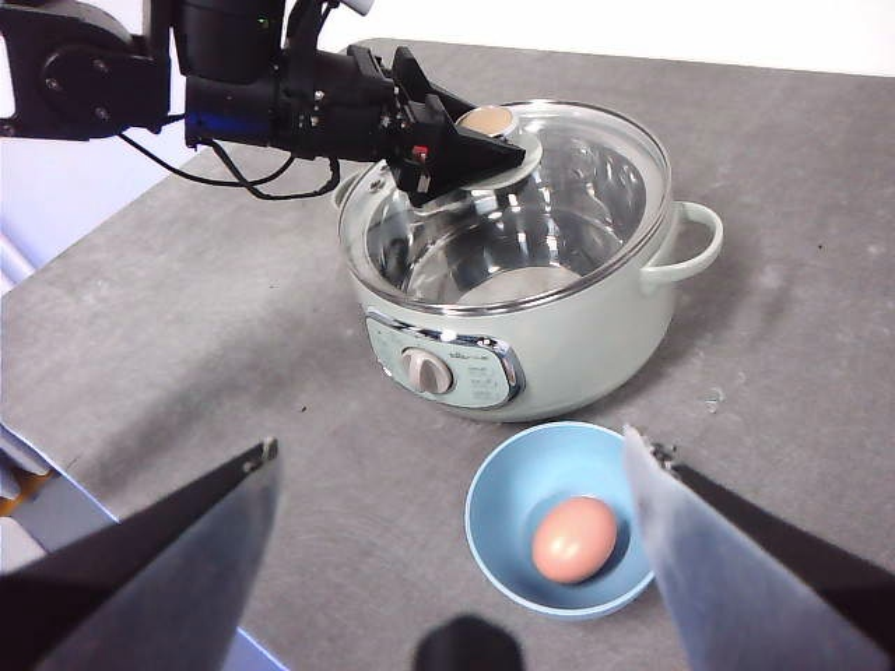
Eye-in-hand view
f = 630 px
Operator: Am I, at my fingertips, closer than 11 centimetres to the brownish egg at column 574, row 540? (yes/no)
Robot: no
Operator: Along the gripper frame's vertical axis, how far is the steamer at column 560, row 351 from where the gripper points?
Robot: The up/down move of the end effector in its own frame that lines it up with the steamer at column 560, row 351 is 8.3 centimetres down.
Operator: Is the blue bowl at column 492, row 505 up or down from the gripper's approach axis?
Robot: For pointing at the blue bowl at column 492, row 505, the required vertical shift in the end effector's frame is down.
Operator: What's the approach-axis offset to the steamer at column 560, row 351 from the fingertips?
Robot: 25.2 centimetres from the fingertips.
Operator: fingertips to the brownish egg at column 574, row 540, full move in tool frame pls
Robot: Move the gripper 6.8 centimetres right, 17.6 centimetres down and 18.7 centimetres forward.
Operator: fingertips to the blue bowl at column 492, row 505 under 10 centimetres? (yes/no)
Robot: no
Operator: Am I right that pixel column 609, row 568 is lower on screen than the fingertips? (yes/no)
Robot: Yes.
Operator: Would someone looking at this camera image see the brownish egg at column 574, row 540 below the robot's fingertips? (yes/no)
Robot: Yes.
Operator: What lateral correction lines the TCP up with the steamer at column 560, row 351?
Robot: About 6.5 centimetres right.
